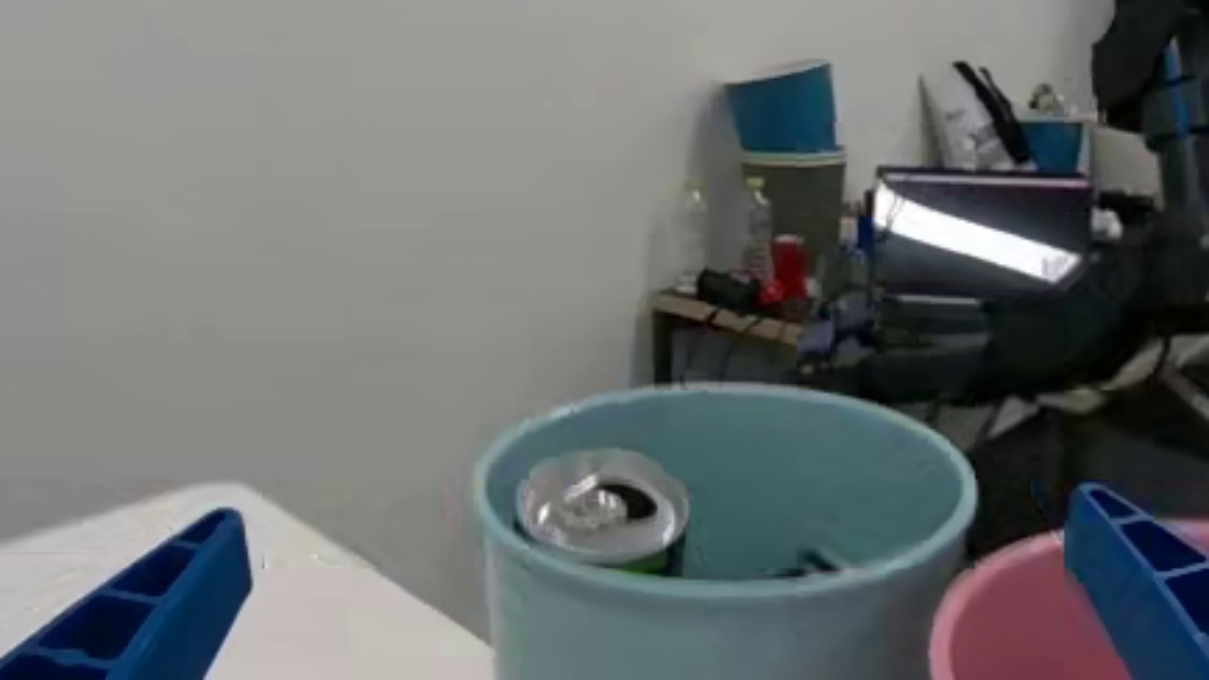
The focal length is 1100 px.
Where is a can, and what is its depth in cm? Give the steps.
Position in the image: (614, 505)
Edge pixels: (518, 492), (686, 520)
Apparent span = sqrt((686 - 518)^2 + (520 - 492)^2) = 170 px
Physical span ≈ 5.3 cm
Depth = focal length * physical span / apparent span = 1100 * 5.3 / 170 = 34.3 cm
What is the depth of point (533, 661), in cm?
31.7
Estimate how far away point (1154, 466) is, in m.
2.337
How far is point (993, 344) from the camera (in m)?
0.577
